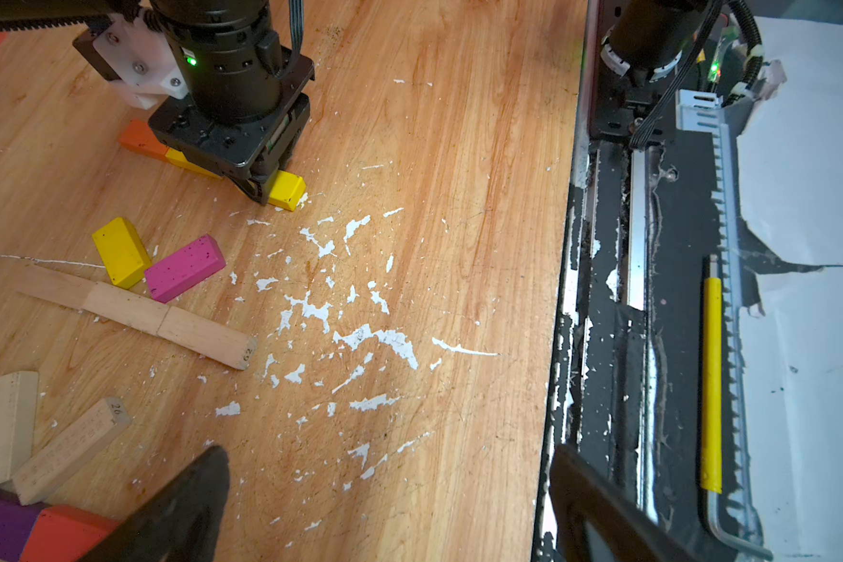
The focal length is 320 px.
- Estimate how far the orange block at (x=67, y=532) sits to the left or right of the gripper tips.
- 0.215 m to the left.
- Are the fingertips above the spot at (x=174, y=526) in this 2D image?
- Yes.
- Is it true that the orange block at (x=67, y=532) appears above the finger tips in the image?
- No.
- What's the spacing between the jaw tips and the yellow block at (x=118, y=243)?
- approx 0.319 m
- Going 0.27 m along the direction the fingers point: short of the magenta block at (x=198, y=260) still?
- no
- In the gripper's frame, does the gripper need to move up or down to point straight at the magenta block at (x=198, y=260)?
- Down.
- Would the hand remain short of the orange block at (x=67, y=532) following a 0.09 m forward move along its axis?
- no
